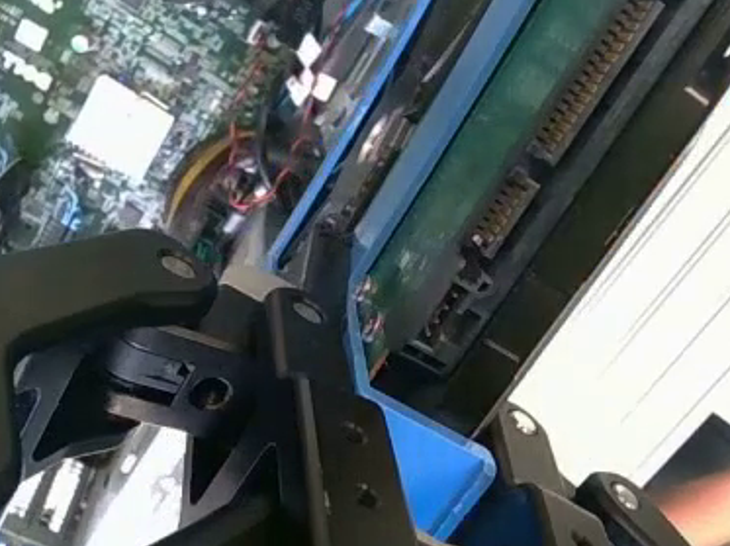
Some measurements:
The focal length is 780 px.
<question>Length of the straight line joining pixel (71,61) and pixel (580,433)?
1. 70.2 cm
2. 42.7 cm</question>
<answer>2.</answer>
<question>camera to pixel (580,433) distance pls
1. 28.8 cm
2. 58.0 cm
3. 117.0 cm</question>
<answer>2.</answer>
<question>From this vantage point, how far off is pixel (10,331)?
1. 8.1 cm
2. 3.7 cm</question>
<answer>1.</answer>
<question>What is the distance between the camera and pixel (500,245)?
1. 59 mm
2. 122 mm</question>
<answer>2.</answer>
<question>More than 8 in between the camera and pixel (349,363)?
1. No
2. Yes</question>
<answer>1.</answer>
